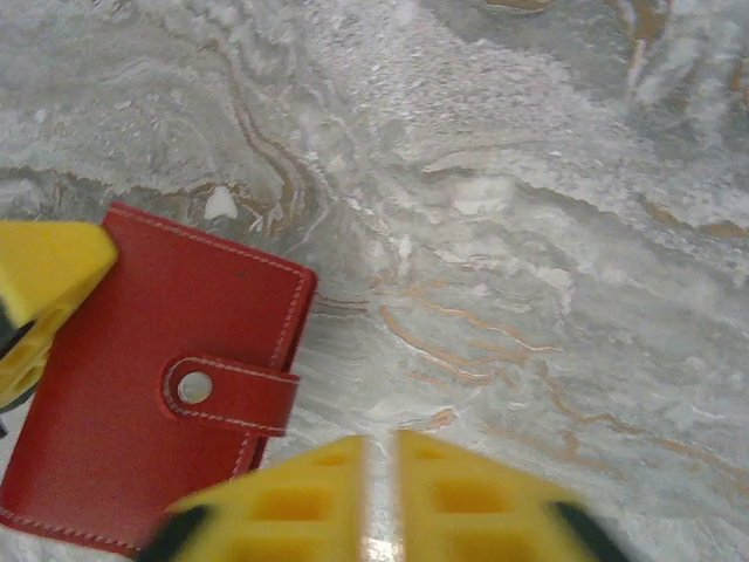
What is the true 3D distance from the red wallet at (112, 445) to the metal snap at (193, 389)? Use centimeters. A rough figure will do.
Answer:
Taking depth into account, the red wallet at (112, 445) and the metal snap at (193, 389) are 3 cm apart.
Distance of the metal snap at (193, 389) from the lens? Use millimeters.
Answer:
From where the picture was taken, the metal snap at (193, 389) is about 150 mm away.
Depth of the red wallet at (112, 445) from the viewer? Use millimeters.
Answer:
From where the picture was taken, the red wallet at (112, 445) is about 146 mm away.
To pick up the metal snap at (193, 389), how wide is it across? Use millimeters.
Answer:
Measured across, the metal snap at (193, 389) comes to 11 mm.
